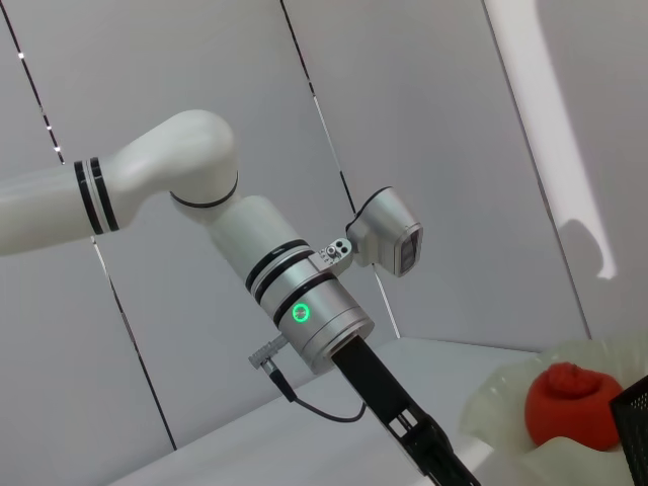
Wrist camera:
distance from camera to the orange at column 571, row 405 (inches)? Maybe 20.0 in.
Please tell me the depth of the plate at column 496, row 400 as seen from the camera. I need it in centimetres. Somewhere near 58.0 cm.
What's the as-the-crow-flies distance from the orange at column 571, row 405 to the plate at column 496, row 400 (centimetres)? They're about 8.5 cm apart.
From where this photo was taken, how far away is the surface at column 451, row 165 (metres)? Depth: 0.807 m.
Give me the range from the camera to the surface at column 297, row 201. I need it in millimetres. Looks like 1016 mm.
